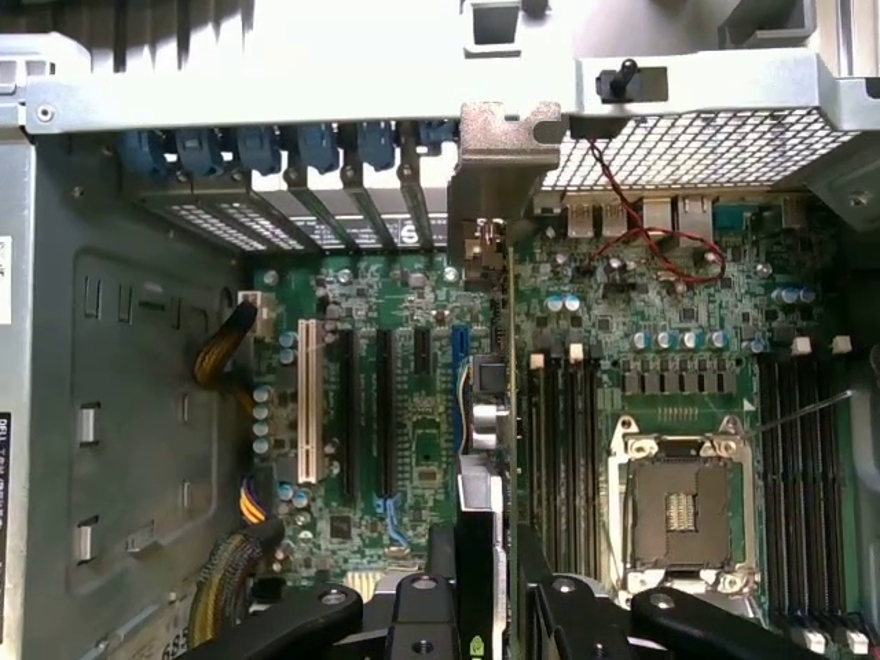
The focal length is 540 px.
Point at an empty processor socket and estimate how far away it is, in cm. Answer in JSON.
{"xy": [684, 509], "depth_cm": 28.6}
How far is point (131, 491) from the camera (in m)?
0.204
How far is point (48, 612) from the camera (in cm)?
16.2
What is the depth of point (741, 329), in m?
0.290
